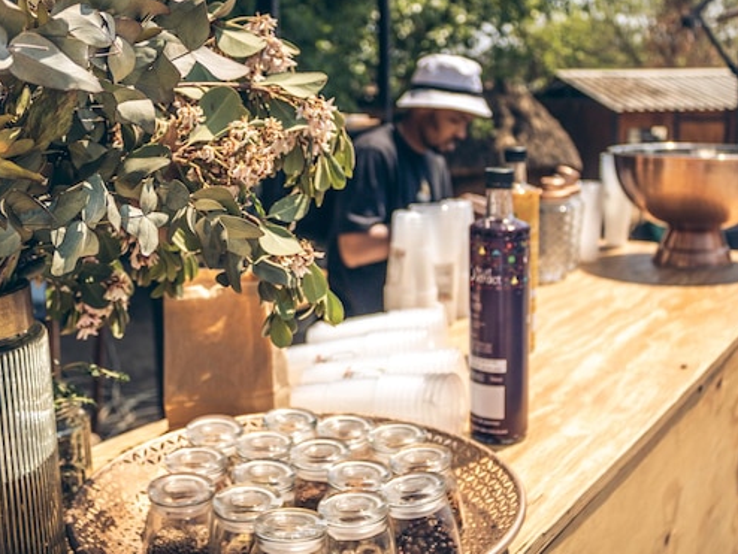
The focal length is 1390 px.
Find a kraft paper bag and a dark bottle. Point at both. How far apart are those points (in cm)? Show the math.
Kraft paper bag: at (220, 353), depth ≈ 182.8 cm
Dark bottle: at (498, 317), depth ≈ 177.2 cm
Offset in the image plane ≈ 36.5 cm
Depth offset = 182.8 − 177.2 = 5.6 cm
Total distance = √(offset in the image plane² + depth offset²) = √(36.5² + 5.6²) = 36.9 cm
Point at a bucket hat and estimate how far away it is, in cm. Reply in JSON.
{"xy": [447, 85], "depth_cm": 367.5}
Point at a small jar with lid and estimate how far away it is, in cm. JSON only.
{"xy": [559, 224], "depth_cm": 262.5}
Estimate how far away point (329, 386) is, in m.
1.84
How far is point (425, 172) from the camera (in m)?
3.76
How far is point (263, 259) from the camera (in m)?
1.47
